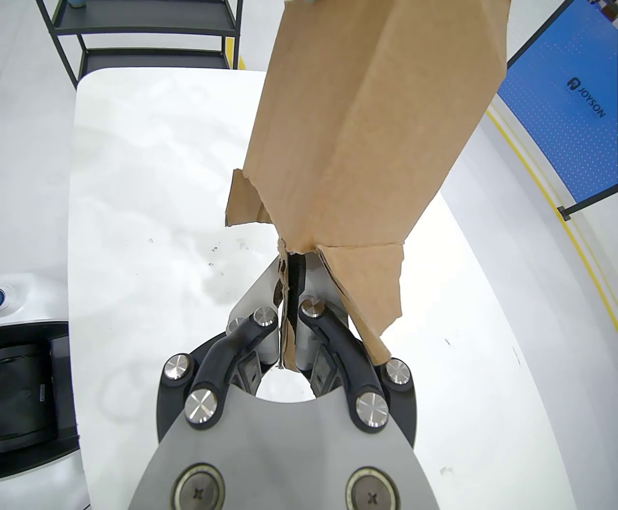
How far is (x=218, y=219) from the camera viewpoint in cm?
31.2

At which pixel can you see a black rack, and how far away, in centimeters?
(144, 29), 84.9 centimeters

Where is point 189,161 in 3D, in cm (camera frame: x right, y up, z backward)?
(-14.7, 12.8, -33.3)

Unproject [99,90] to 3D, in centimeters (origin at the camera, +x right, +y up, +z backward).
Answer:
(-29.4, 24.9, -34.1)

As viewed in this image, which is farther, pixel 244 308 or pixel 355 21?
pixel 244 308

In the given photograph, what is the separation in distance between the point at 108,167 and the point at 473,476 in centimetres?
62.8

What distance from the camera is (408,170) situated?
73 mm

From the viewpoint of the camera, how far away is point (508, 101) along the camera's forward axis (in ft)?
6.101

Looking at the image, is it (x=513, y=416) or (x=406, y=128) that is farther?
(x=513, y=416)

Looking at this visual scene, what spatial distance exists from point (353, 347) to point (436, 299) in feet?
1.133

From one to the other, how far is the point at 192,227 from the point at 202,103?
0.229 m

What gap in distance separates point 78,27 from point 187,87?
35.80 inches

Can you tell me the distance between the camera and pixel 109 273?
0.259 meters

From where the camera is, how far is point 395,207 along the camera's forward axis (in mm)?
79

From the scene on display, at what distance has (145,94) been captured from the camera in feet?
1.171

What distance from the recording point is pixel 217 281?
0.283 meters

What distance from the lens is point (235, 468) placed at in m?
0.050

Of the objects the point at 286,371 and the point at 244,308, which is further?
the point at 286,371
